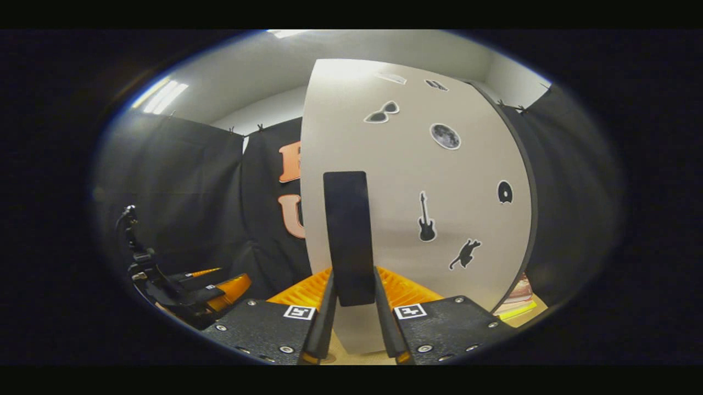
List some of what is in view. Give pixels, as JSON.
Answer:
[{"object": "white cabinet door", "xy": [439, 180]}]

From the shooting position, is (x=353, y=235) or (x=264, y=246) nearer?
(x=353, y=235)

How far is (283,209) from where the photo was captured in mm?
748

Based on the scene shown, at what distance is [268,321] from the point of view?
0.185 feet

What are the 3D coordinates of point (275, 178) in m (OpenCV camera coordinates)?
(-0.370, -0.128, 0.781)

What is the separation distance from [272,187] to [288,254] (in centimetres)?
36.9

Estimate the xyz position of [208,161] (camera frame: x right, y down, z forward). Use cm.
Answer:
(-75.8, -24.2, 67.0)

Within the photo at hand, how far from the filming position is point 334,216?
12.7 cm

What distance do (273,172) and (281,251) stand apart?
1.429 ft

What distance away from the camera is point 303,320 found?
62 millimetres

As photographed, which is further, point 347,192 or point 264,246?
point 264,246

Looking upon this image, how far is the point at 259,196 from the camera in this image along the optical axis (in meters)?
0.80

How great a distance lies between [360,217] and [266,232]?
78.5 cm

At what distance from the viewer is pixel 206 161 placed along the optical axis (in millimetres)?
657

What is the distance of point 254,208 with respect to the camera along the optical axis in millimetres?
796

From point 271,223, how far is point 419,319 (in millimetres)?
826

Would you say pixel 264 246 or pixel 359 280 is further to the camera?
pixel 264 246

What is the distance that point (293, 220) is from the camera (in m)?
0.73
